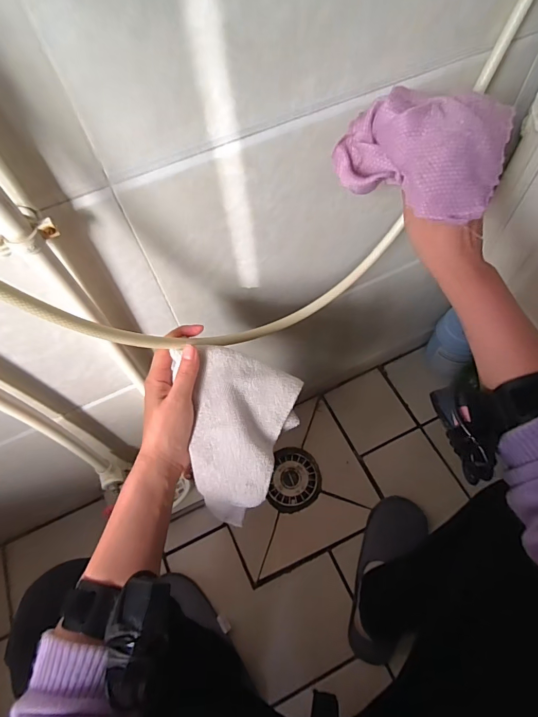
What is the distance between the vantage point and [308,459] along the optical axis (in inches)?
36.71

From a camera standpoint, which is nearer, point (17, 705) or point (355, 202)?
point (17, 705)

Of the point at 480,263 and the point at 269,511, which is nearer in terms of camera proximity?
the point at 480,263

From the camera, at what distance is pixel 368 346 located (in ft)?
2.946

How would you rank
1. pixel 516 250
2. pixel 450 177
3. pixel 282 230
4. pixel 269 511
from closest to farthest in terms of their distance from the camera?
1. pixel 450 177
2. pixel 282 230
3. pixel 516 250
4. pixel 269 511

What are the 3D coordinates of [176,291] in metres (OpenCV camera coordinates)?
(-0.109, -0.078, 0.472)

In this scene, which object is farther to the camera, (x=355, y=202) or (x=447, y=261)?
(x=355, y=202)

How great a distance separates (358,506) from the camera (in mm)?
866

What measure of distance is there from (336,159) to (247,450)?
293 mm

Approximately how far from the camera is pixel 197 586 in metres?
0.820

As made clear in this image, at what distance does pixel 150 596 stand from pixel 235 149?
0.378 m

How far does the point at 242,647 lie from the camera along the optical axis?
29.75 inches

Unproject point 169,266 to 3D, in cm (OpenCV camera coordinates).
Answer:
(-10.8, -10.0, 43.8)

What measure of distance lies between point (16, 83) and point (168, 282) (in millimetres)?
223

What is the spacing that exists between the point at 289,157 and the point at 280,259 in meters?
0.137

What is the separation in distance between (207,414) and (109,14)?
0.309 meters

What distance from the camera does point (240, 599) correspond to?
2.615 ft

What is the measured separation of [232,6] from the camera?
270 mm

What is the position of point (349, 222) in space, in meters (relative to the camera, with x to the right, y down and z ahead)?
(0.102, -0.172, 0.512)

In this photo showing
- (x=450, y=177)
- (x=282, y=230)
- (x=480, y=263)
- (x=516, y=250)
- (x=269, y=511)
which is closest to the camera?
(x=450, y=177)

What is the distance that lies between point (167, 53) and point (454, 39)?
0.261m

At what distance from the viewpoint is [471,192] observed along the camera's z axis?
1.080 feet

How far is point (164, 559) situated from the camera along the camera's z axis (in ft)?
2.785
